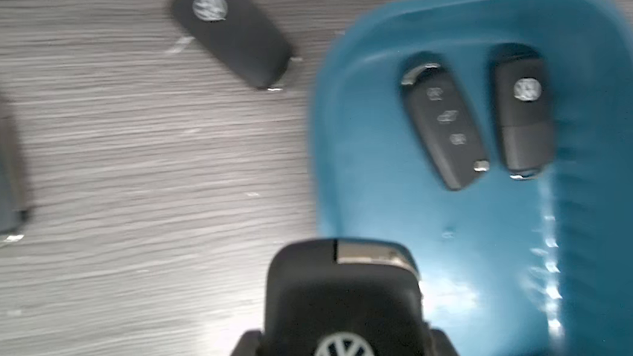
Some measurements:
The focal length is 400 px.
Looking at this image, is the black plastic car key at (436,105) too wide for a gripper whose fingers open to 12 mm?
Options: Yes | No
Answer:
Yes
To place the black plastic car key at the horizontal centre of the image, should we move it left or right?
Options: right | left
Answer:
left
